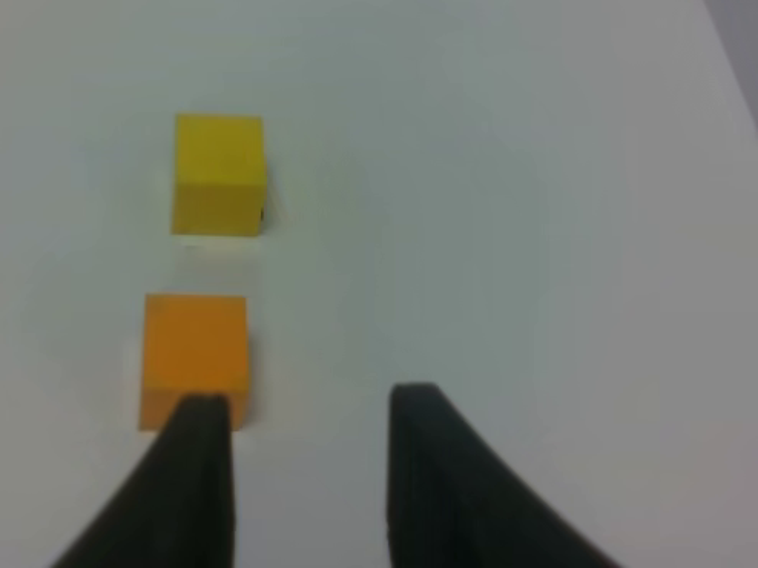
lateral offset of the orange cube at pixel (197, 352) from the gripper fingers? Left 2.4 cm.
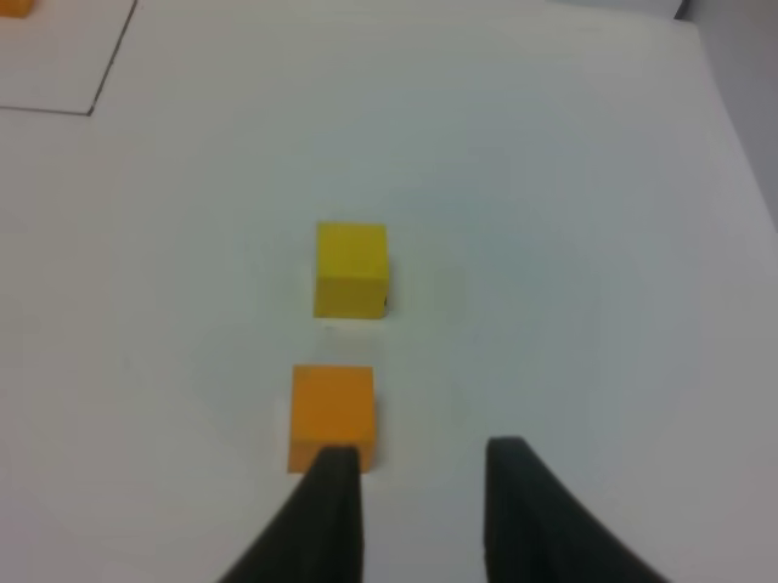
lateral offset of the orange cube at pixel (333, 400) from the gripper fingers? Left 2.4 cm.
